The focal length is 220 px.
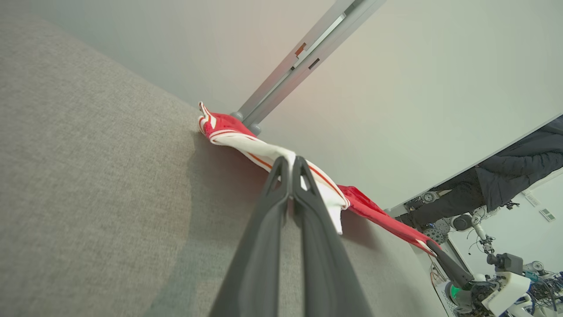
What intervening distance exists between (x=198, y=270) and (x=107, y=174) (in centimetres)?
10.1

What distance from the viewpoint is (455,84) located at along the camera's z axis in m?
0.680

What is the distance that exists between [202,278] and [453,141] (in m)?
1.067

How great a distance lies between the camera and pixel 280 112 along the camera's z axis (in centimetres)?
66.5

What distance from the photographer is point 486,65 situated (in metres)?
0.644

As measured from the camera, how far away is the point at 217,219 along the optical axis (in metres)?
0.203

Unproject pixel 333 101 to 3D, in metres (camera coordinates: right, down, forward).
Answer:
(0.162, -0.156, 0.661)

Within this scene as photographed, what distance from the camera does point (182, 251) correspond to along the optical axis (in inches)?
6.44

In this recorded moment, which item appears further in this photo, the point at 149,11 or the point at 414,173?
the point at 414,173

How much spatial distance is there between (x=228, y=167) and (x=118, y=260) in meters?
0.144

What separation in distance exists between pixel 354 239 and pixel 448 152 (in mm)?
830

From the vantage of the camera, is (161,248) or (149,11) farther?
(149,11)

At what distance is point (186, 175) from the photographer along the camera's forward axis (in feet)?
0.691

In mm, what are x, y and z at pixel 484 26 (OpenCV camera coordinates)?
(559, -344, 559)

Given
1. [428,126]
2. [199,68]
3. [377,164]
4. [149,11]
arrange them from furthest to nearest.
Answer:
[377,164] > [428,126] > [199,68] > [149,11]

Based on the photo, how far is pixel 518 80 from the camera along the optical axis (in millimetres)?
686

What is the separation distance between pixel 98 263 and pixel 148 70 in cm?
52.8

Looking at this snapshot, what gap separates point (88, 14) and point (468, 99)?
110.6 centimetres

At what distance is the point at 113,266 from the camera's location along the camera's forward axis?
129mm

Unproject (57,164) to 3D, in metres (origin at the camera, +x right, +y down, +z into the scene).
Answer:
(-0.154, 0.009, 0.140)

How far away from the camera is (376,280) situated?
34.3cm

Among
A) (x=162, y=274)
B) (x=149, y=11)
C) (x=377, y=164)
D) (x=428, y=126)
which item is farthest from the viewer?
(x=377, y=164)

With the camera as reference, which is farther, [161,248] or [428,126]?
[428,126]
